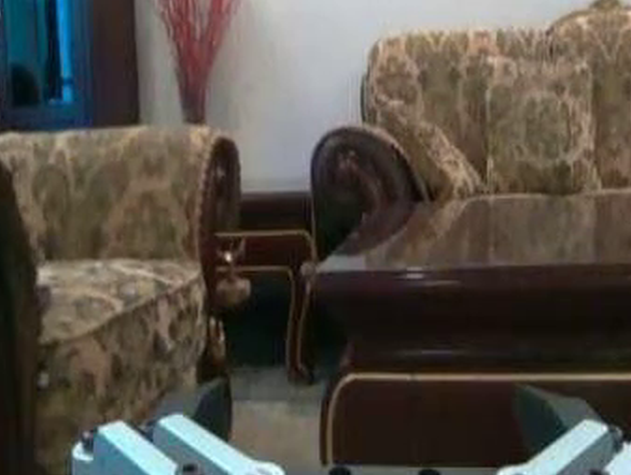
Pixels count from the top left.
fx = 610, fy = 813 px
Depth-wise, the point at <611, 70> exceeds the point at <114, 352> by four feet.
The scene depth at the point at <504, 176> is seven feet.
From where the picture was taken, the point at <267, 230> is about seven feet away.
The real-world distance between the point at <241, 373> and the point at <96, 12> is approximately five feet.
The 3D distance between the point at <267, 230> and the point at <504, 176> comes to three feet.
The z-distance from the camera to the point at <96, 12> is nine feet.
